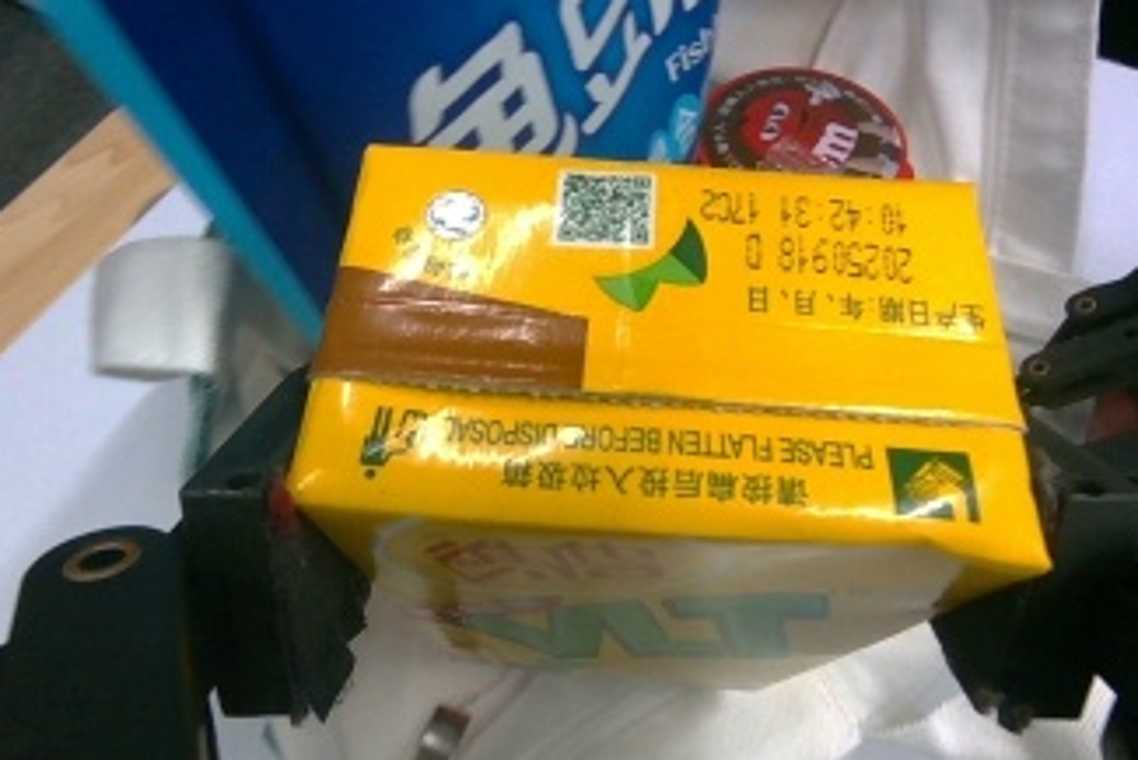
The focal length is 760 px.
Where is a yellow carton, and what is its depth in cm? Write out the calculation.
Location: (663, 457)
Edge pixels: (311, 399), (1023, 446)
Size in the image = √((1023 - 311)² + (446 - 399)²) = 714 px
True size ≈ 6.6 cm
Distance from the camera = focal length × true size / size in the image = 760 × 6.6 / 714 = 7.0 cm
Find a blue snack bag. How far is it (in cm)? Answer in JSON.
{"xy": [278, 61], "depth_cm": 10.0}
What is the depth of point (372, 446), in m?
0.072
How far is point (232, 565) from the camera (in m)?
0.069
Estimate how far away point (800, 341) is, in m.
0.075
